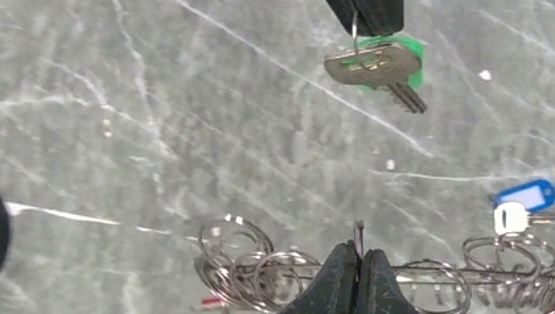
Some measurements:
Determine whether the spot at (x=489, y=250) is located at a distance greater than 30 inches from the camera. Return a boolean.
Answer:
false
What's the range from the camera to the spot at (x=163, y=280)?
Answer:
17.6 inches
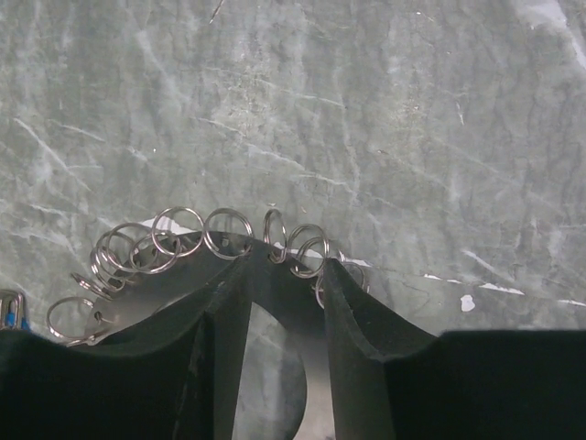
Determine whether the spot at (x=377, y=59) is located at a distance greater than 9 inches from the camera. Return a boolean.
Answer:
false
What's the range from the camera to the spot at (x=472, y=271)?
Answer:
6.5 inches
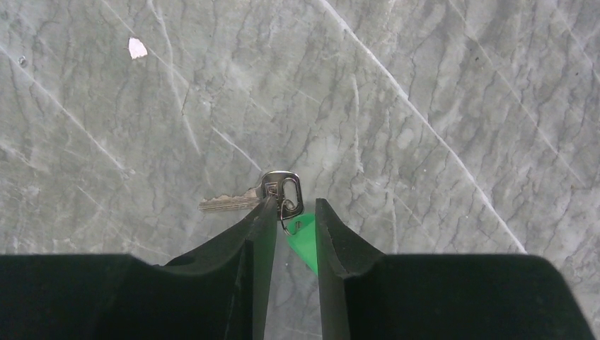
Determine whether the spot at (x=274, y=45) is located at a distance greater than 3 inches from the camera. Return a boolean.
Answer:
true
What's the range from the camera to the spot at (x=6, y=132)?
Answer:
5.9 inches
